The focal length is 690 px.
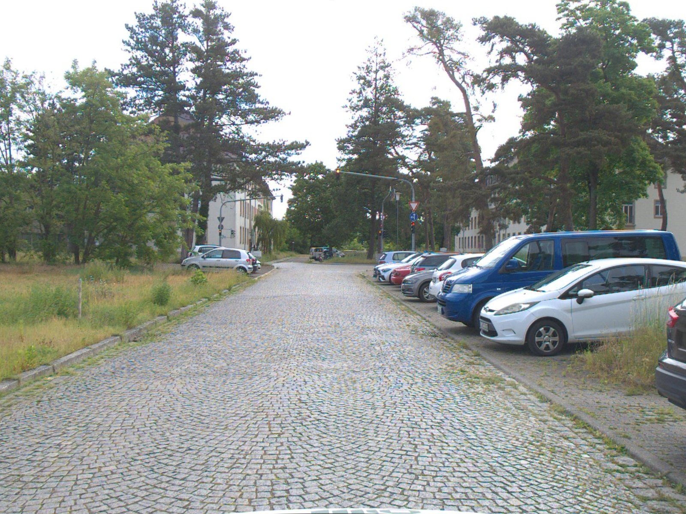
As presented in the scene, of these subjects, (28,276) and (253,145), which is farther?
(253,145)

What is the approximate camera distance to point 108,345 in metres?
11.2

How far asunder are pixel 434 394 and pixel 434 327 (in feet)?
25.7

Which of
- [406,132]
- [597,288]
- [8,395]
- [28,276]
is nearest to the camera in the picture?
[8,395]

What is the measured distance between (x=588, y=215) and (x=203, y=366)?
4588 centimetres

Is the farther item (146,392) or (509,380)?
(509,380)

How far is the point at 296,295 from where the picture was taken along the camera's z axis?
76.1 ft

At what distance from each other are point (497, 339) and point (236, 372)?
4.71m

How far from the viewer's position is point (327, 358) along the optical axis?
10069 millimetres

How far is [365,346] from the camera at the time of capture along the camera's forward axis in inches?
444

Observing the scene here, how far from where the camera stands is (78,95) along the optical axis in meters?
34.8

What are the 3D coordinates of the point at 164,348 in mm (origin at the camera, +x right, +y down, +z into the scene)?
(-2893, 1417, 11182)

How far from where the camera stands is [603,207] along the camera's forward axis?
4990 centimetres

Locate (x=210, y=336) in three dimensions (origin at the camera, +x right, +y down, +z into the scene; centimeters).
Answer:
(-243, 139, 1265)

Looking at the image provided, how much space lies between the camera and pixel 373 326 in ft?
47.9

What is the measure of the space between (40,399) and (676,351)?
251 inches

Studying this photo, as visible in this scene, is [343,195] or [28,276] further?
[343,195]

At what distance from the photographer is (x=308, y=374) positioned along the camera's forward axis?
28.6 feet

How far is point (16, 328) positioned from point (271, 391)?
5.82 meters

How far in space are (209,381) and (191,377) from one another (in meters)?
0.34

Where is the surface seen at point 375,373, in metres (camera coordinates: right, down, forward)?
(0.42, 1.44, 9.00)

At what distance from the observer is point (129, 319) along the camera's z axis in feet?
43.1

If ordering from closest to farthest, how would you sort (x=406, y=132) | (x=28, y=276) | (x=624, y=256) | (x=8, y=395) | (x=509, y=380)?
(x=8, y=395) < (x=509, y=380) < (x=624, y=256) < (x=28, y=276) < (x=406, y=132)
